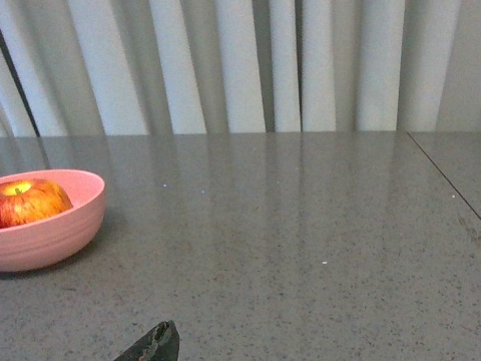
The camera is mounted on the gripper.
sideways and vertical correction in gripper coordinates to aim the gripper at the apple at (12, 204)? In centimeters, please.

It's 23.8 cm left and 6.6 cm down.

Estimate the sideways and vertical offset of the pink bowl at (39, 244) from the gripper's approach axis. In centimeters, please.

Shift 20.6 cm left and 8.6 cm down.

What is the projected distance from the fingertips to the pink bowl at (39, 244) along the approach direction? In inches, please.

Approx. 7.3 in.

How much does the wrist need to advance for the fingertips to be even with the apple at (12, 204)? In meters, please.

Something like 0.215 m.

